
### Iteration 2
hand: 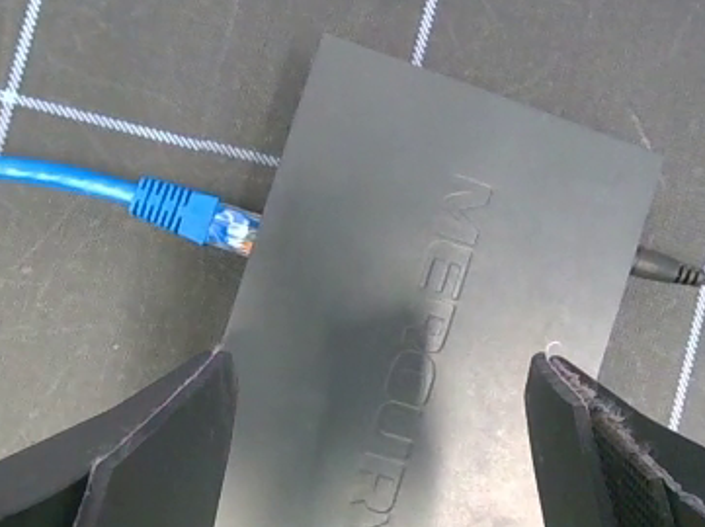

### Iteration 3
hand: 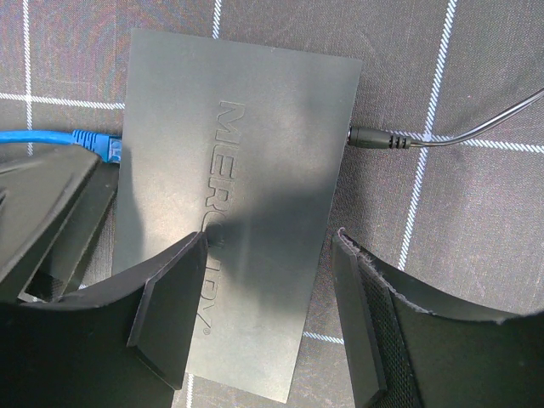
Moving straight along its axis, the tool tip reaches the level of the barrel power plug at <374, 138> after 2.9 cm.
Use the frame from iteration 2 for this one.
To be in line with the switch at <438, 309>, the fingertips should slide 1.5 cm right.
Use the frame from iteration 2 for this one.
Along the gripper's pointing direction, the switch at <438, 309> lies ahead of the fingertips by 4.2 cm.
